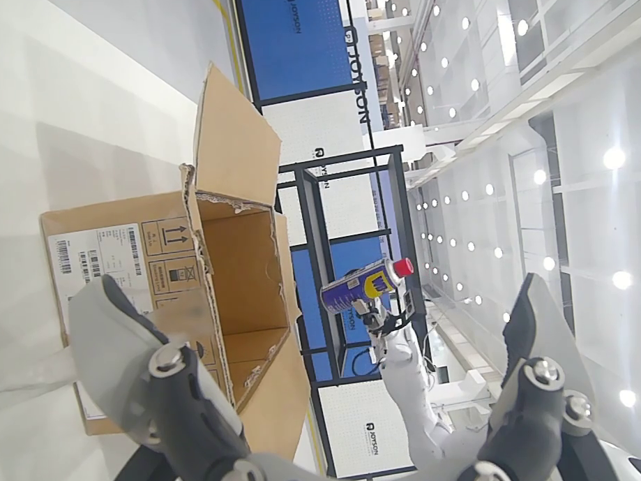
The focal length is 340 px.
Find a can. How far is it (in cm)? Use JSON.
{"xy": [378, 279], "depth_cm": 65.1}
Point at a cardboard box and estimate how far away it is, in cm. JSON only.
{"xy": [201, 256], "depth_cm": 32.0}
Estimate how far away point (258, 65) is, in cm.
308.1
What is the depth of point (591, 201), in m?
4.48
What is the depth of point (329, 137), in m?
3.13
